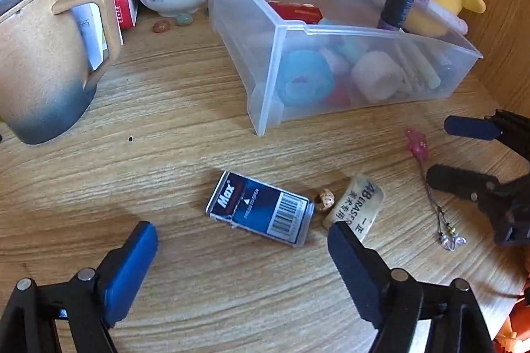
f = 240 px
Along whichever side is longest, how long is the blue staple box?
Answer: around 54 mm
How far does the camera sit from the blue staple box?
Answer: It's roughly 123 mm from the lens.
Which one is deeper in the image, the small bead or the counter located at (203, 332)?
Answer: The small bead is farther.
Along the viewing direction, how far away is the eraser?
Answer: Looks like 122 mm.
